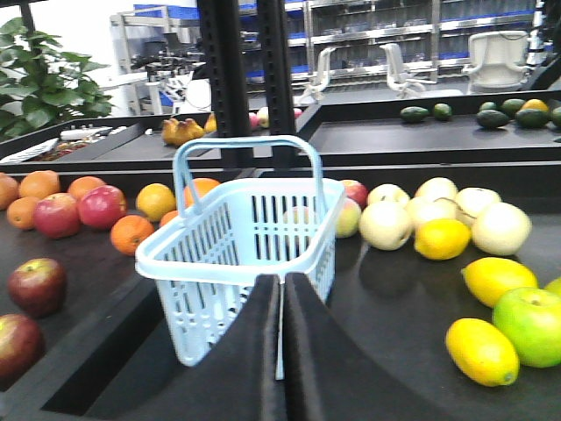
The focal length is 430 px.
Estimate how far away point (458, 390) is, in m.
0.44
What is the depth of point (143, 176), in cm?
110.4
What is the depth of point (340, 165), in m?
1.06
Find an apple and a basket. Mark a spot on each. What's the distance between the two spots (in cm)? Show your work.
Apple: at (527, 313), depth ≈ 44.7 cm
Basket: at (254, 227), depth ≈ 68.8 cm
Gap across the image ≈ 30.0 cm
Depth gap = 68.8 − 44.7 = 24.1 cm
Straight-line distance = √(gap across the image² + depth gap²) = √(30.0² + 24.1²) = 38.5 cm
